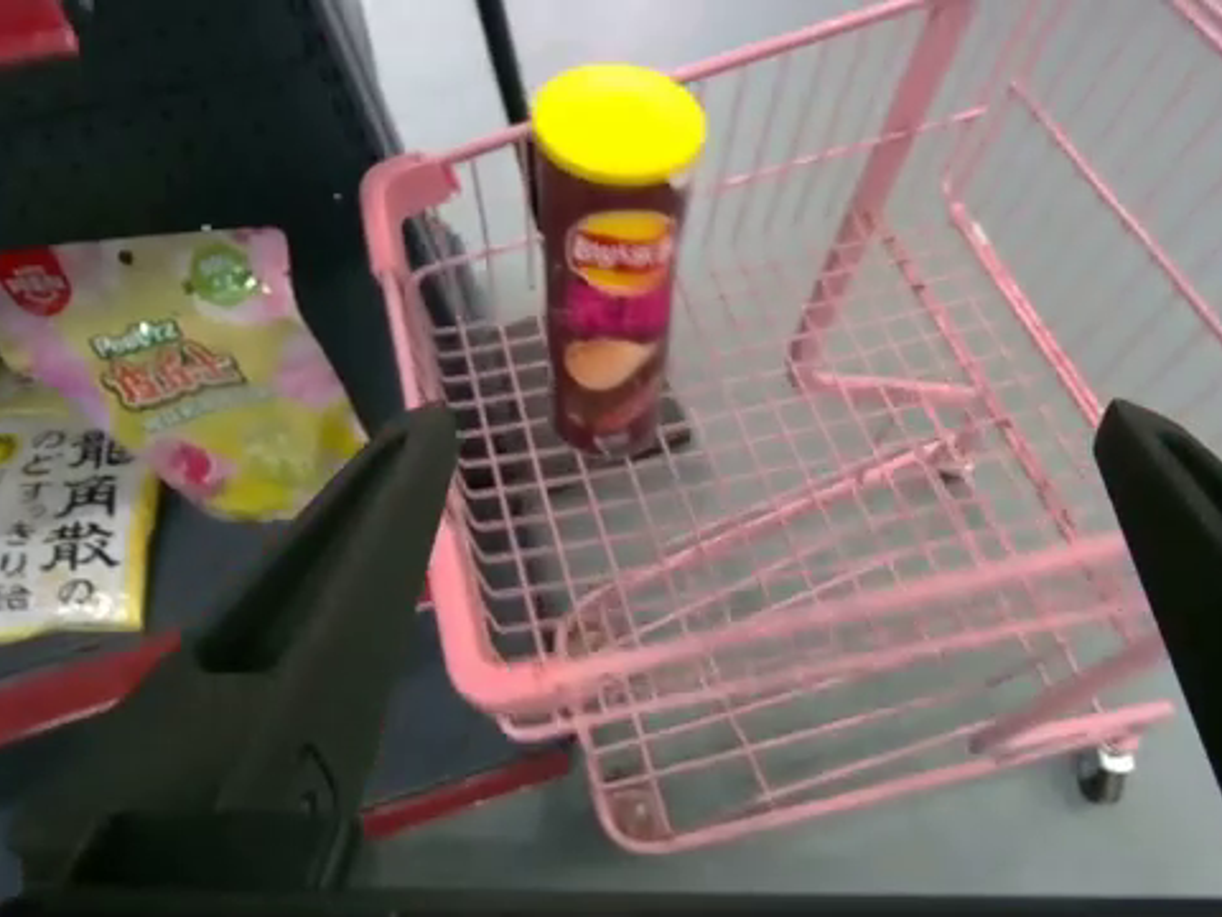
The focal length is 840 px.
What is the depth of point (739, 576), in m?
1.092
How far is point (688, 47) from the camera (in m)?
1.583
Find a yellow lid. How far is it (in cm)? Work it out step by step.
Pixel: (617, 118)
Opposite edges: (533, 124), (703, 124)
Apparent span = 703 - 533 = 170 px
Actual span ≈ 6.7 cm
Depth = focal length · actual span / apparent span = 840 · 6.7 / 170 = 33.1 cm
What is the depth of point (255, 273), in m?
0.450
